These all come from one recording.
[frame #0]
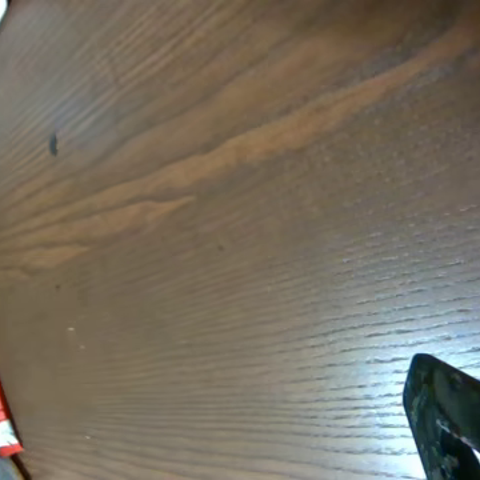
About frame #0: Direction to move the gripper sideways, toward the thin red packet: left.
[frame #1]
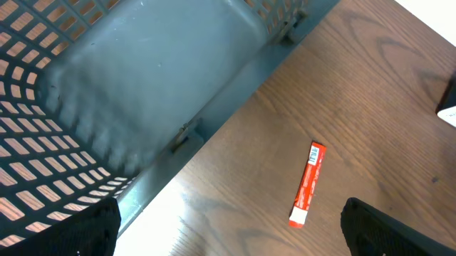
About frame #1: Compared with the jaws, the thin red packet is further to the right in the image.
